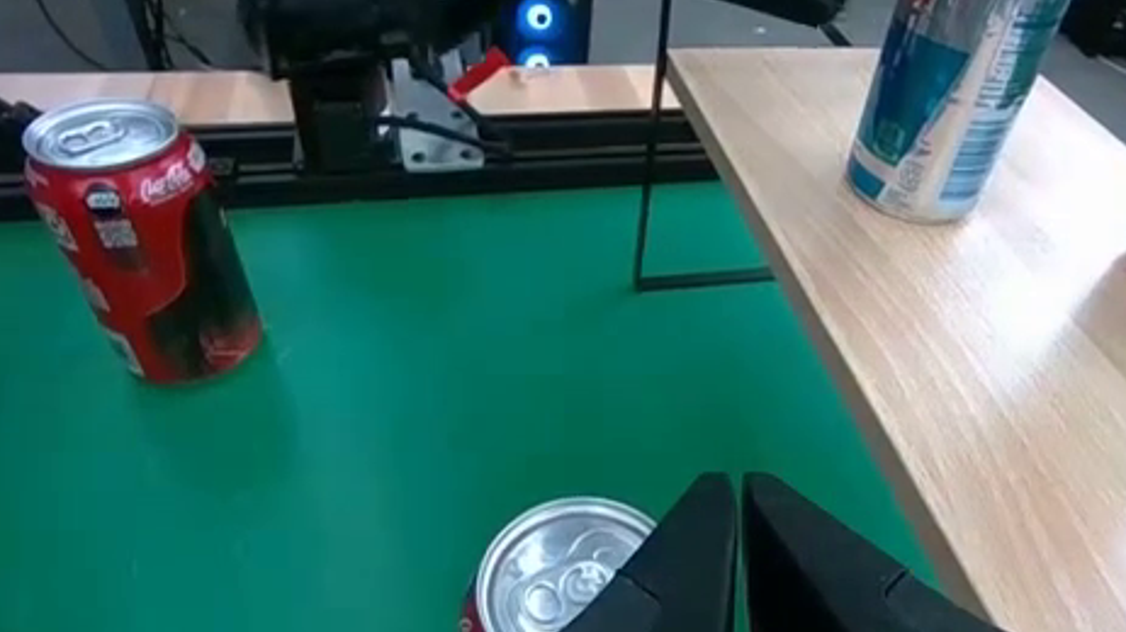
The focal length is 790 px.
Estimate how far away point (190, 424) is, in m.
0.373
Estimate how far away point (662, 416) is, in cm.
40.8
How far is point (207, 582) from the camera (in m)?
0.318
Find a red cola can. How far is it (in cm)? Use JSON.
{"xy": [122, 188], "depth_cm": 31.1}
